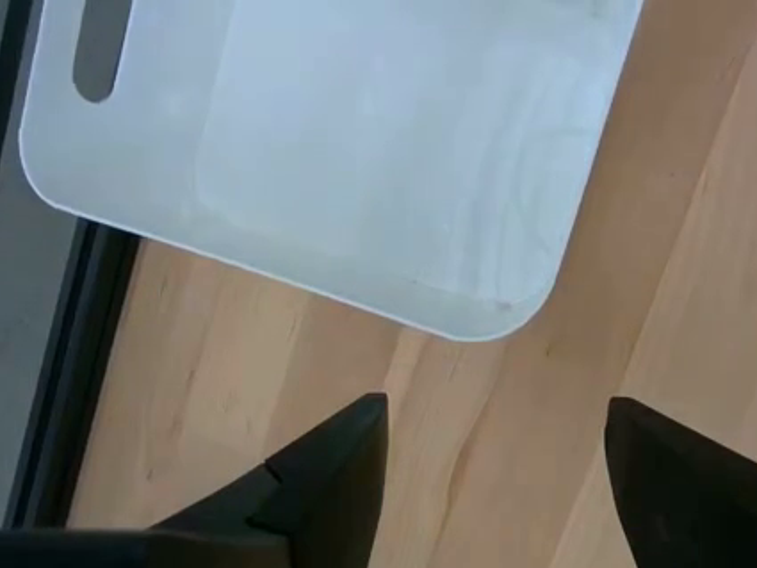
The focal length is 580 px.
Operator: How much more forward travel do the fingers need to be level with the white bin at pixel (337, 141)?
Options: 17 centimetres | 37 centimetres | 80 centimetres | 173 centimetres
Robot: 17 centimetres
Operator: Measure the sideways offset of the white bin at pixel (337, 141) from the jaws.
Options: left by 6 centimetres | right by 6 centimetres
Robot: left by 6 centimetres
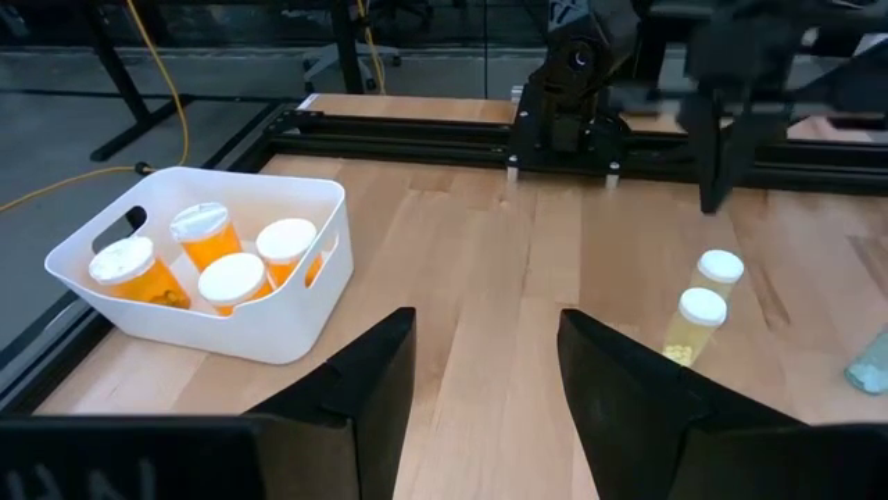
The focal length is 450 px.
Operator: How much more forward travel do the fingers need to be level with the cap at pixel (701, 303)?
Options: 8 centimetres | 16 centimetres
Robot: 16 centimetres
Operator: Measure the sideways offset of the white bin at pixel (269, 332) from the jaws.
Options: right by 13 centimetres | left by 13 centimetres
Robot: left by 13 centimetres
